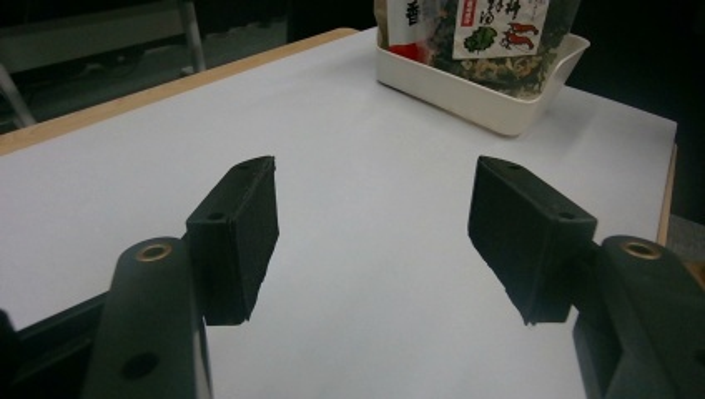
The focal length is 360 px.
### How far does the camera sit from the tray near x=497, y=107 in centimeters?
~40 cm

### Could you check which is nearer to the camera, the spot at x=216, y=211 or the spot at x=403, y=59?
the spot at x=216, y=211

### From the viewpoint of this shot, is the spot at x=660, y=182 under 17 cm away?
no

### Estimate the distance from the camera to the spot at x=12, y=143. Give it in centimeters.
~37 cm

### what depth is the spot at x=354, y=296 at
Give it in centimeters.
~25 cm

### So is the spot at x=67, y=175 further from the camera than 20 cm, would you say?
yes

